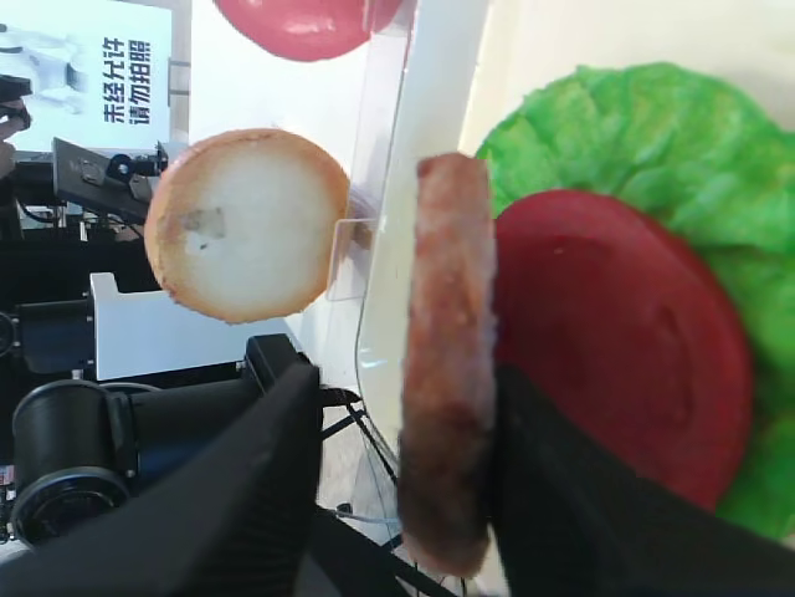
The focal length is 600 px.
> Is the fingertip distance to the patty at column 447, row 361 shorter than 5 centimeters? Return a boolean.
true
